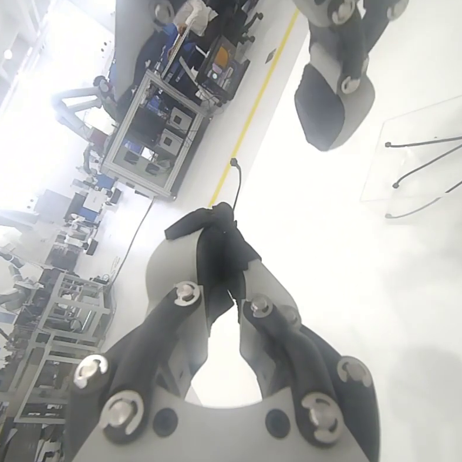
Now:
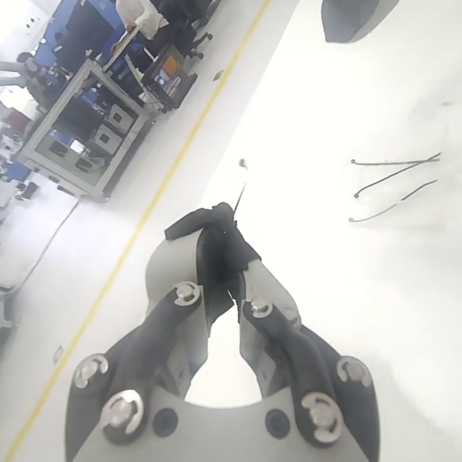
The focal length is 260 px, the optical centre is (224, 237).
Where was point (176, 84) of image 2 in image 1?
[229, 75]
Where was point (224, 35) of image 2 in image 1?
[276, 10]
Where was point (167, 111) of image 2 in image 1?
[222, 104]
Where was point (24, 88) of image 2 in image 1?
[101, 108]
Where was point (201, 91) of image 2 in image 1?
[254, 76]
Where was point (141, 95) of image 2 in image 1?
[197, 94]
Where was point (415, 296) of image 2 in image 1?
[461, 317]
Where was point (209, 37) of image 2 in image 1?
[259, 16]
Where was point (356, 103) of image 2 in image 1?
[399, 69]
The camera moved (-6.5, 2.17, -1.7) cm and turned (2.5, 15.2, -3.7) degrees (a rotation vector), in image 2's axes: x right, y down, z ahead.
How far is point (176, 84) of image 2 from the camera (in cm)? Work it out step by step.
In image 1: (229, 75)
Lens distortion: small
Corrected for the turn = (229, 75) rotated by (-2.5, -15.2, 3.7) degrees = (170, 85)
Parallax in x = 170 - 176 = -6 px, too small to triangulate
Depth ≈ 298.0 cm
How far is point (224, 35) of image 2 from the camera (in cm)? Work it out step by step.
In image 1: (276, 10)
Lens distortion: small
Corrected for the turn = (276, 10) rotated by (-2.5, -15.2, 3.7) degrees = (219, 36)
Parallax in x = 219 - 224 = -5 px, too small to triangulate
Depth ≈ 315.6 cm
